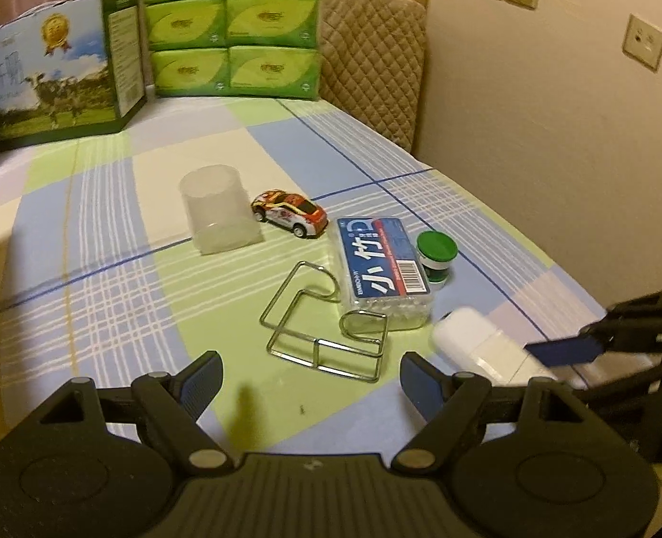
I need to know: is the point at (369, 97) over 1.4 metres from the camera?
no

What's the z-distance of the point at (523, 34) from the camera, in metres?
0.575

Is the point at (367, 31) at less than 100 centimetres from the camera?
yes

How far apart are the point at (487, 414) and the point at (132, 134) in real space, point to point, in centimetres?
47.9

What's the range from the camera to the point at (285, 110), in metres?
0.463

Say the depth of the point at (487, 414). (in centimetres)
8.7

